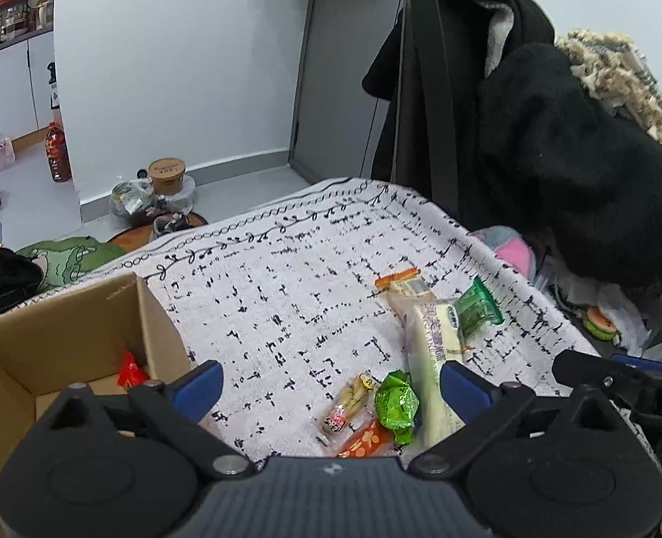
Checking: how far is the tub from my camera right now? Round it. Answer: 103 centimetres.
Point to a red packet. Answer: (131, 374)
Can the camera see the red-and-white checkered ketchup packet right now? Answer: No.
Check the photo: how much farther is the surface at (268, 275) than the long white packet near (433, 343)? Round it. Answer: 8 centimetres.
Estimate the real-world distance between the surface at (450, 209) and the surface at (191, 198). Round it. Answer: 101 centimetres.
Point to a dark green packet, then give the depth in centimeters. Answer: (477, 308), 29 centimetres
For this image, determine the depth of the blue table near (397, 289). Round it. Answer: I can't see the blue table here.
